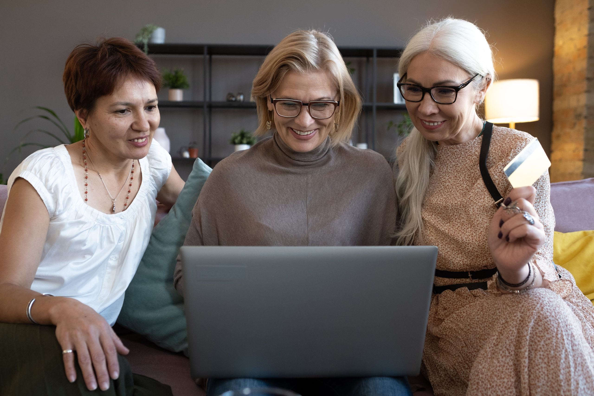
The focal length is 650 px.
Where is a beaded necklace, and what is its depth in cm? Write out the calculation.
Pixel: (87, 180)
Endpoints: (82, 161), (127, 199)
Size in the image = sqrt((127 - 82)**2 + (199 - 161)**2) = 59 px
Real size ~ 11.8 cm
Distance from the camera = focal length * real size / size in the image = 650 * 11.8 / 59 = 130.0 cm
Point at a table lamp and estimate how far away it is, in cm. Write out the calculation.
Pixel: (512, 101)
Endpoints: (485, 110), (537, 94)
Size in the image = sqrt((537 - 485)**2 + (110 - 94)**2) = 54 px
Real size ~ 24.5 cm
Distance from the camera = focal length * real size / size in the image = 650 * 24.5 / 54 = 294.9 cm
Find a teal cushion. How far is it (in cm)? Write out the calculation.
Pixel: (157, 275)
Endpoints: (150, 339), (198, 159)
Size in the image = sqrt((198 - 150)**2 + (339 - 159)**2) = 186 px
Real size ~ 36.5 cm
Distance from the camera = focal length * real size / size in the image = 650 * 36.5 / 186 = 127.6 cm
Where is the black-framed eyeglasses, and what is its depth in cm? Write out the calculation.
Pixel: (433, 91)
Endpoints: (400, 91), (480, 75)
Size in the image = sqrt((480 - 400)**2 + (91 - 75)**2) = 82 px
Real size ~ 14.5 cm
Distance from the camera = focal length * real size / size in the image = 650 * 14.5 / 82 = 114.9 cm
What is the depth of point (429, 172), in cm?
124.5
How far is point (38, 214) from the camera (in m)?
1.110
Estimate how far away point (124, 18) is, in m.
3.201
